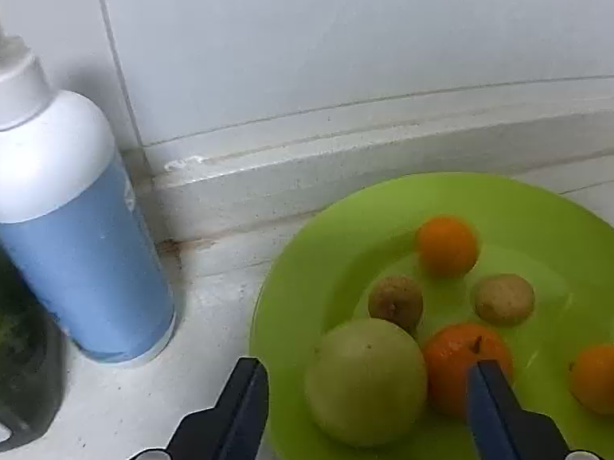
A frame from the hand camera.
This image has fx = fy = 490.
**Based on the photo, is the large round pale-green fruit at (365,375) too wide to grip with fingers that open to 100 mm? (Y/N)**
N

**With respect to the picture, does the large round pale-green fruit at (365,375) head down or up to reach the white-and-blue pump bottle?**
Up

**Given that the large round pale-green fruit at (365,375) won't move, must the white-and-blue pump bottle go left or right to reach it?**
Right

